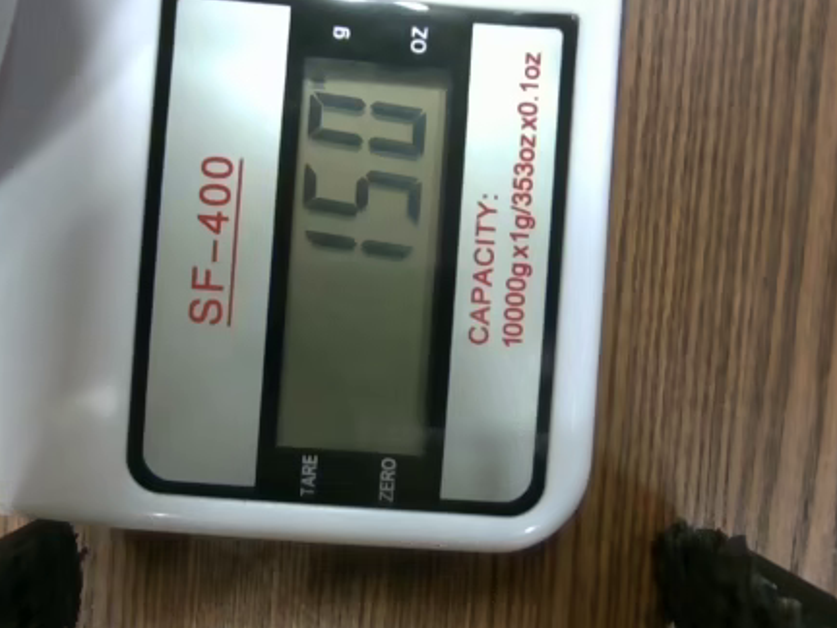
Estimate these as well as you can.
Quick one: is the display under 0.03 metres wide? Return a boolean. true
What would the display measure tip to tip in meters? 0.051
